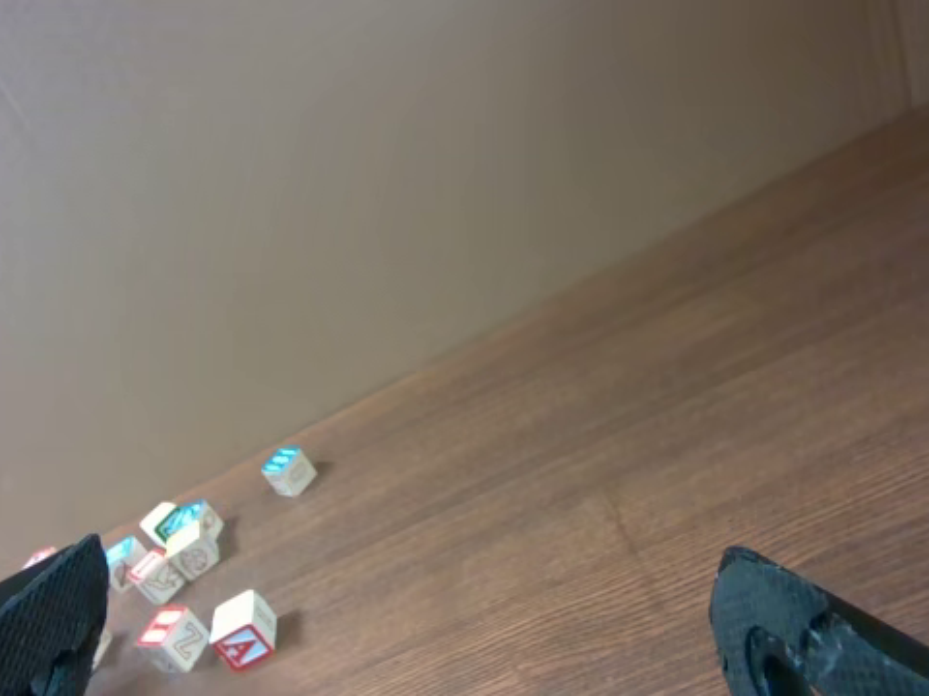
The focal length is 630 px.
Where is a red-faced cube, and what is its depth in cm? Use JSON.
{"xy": [173, 640], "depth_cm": 41.1}
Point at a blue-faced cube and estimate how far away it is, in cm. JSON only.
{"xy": [289, 470], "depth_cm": 54.0}
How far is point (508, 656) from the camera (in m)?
0.304
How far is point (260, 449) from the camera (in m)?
0.667
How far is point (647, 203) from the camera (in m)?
0.604
